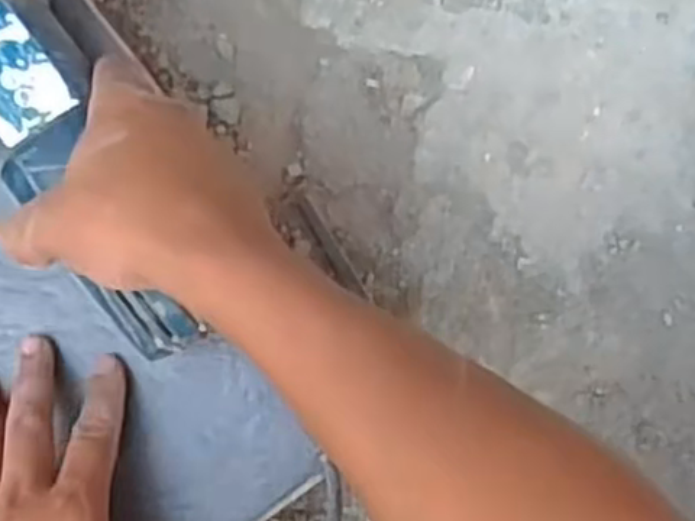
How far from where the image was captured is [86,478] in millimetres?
441

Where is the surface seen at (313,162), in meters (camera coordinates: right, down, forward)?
(-0.017, -0.057, 0.578)

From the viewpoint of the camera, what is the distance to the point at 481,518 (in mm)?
297

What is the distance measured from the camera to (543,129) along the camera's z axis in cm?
55.4

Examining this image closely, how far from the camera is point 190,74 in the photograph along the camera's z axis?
580 mm

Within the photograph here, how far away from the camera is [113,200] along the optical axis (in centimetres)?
39.1

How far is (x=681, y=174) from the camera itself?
55.3 centimetres

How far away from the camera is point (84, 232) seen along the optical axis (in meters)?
0.394

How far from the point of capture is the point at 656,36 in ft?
1.812

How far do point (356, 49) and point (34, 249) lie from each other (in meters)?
0.238

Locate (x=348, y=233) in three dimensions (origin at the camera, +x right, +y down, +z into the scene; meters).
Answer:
(0.004, -0.015, 0.579)

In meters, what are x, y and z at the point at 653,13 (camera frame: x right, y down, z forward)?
(0.186, -0.147, 0.553)

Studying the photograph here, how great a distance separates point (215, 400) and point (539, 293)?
0.674 ft

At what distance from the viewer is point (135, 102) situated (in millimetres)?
418

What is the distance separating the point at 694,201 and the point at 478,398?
0.299 meters

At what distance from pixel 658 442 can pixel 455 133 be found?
0.742ft
